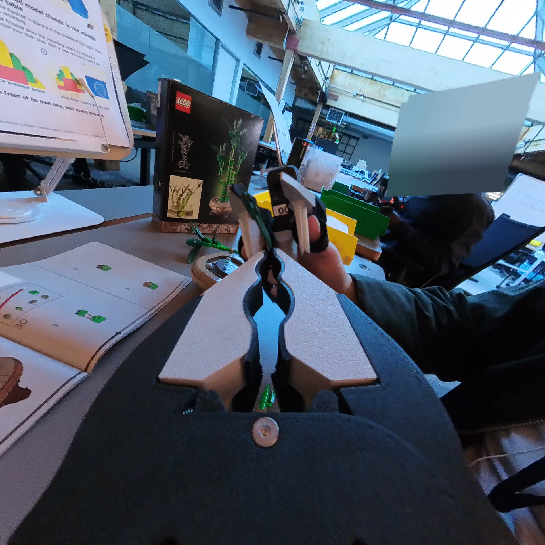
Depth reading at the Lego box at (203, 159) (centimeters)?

44.9

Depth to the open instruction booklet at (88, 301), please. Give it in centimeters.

27.2

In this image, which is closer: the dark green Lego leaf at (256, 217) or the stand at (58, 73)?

dark green Lego leaf

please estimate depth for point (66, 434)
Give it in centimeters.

17.5

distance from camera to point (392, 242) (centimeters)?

103.9

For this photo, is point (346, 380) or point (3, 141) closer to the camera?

point (346, 380)

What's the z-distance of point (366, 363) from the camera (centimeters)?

6.8

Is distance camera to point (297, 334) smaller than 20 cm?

Yes

